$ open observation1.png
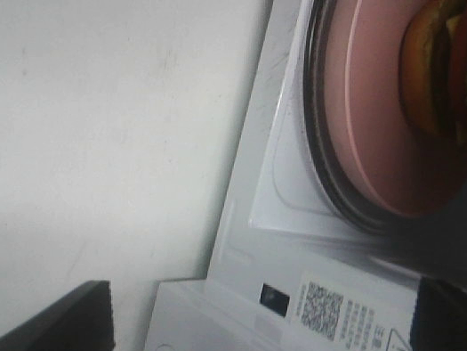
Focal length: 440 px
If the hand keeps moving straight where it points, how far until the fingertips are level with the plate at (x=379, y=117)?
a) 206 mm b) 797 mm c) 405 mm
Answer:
a
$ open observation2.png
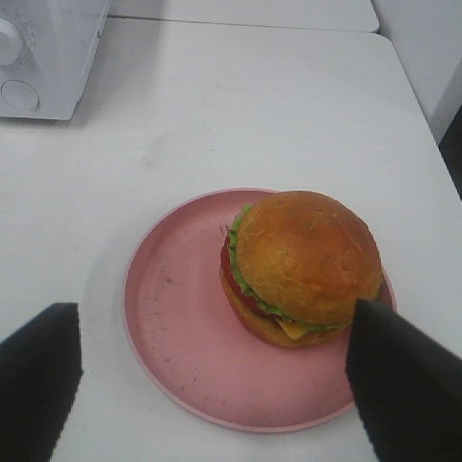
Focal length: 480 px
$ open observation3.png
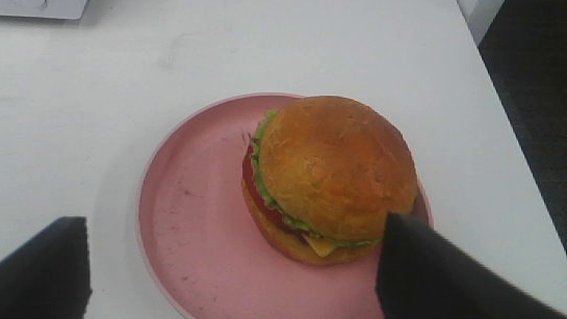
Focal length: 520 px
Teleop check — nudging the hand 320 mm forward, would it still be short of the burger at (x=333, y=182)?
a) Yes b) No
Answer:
b
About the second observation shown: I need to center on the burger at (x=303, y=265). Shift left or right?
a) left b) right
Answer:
b
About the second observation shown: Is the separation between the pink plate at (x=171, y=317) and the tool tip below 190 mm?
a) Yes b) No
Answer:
b
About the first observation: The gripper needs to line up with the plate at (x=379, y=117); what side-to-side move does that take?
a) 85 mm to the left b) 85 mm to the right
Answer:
b
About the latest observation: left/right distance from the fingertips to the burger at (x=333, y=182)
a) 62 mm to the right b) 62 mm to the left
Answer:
a
